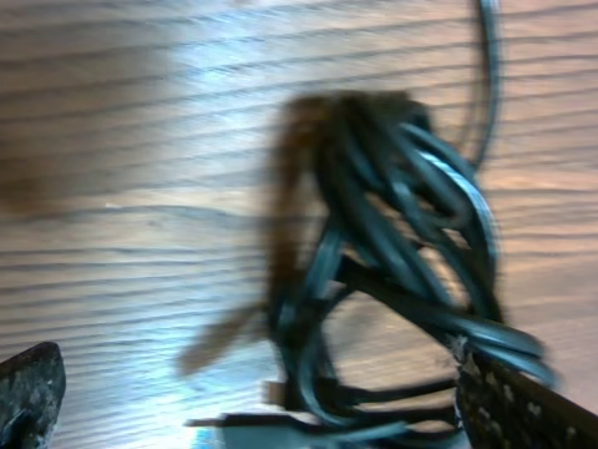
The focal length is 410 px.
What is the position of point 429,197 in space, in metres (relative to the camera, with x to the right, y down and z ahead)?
(0.041, -0.009, 0.133)

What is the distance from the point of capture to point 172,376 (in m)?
0.15

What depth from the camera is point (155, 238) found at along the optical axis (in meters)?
0.13

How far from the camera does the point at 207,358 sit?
0.15 meters

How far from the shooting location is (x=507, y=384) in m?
0.08

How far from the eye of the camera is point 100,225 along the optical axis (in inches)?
4.91

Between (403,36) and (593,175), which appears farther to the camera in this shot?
(593,175)

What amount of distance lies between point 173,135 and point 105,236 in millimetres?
40

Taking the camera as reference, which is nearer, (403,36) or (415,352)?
(403,36)

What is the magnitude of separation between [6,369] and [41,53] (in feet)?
0.27

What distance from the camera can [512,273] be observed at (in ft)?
0.66

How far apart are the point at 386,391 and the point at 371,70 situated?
14.5cm

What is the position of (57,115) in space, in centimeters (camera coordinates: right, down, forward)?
(-6.9, -3.1, 11.1)

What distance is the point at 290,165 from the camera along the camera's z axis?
0.466 ft

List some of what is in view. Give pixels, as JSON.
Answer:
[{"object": "tangled cables", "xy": [390, 251]}]

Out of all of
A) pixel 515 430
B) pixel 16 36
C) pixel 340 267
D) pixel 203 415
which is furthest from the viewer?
pixel 203 415

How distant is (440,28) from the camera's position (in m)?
0.15

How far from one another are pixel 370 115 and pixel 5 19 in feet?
0.34
